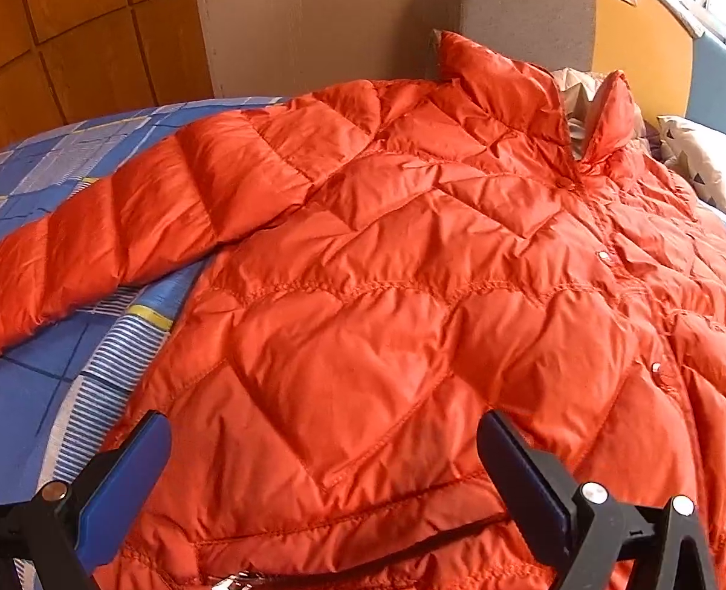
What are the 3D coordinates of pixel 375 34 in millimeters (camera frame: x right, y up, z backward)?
(69, 892, -1056)

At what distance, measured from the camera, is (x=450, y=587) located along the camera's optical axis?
0.328 feet

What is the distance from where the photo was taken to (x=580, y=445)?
0.412 ft

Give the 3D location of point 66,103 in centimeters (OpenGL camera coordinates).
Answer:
(-71.8, 50.0, -62.3)

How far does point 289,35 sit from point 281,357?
136.2 centimetres

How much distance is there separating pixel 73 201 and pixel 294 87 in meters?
1.241

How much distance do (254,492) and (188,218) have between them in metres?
0.168

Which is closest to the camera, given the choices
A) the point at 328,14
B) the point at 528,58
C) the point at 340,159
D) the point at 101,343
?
the point at 101,343

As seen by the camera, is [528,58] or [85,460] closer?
[85,460]

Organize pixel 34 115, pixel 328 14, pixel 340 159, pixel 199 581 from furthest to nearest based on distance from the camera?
pixel 328 14 > pixel 34 115 > pixel 340 159 > pixel 199 581

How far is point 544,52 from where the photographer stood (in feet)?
2.398

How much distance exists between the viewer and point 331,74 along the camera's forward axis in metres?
1.197

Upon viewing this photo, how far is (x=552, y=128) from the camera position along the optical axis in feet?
0.953

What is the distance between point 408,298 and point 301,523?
108mm

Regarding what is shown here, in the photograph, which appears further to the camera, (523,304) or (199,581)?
(523,304)

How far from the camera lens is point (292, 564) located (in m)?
0.102

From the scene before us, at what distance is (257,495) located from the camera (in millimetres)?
115

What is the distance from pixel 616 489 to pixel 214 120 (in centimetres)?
35.9

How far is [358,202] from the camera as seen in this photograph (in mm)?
216

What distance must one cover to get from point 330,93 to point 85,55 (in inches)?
33.96

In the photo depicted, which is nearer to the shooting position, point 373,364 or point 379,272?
point 373,364

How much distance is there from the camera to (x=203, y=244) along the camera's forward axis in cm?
20.4

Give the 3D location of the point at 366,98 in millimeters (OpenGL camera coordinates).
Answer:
(7, 177, -306)
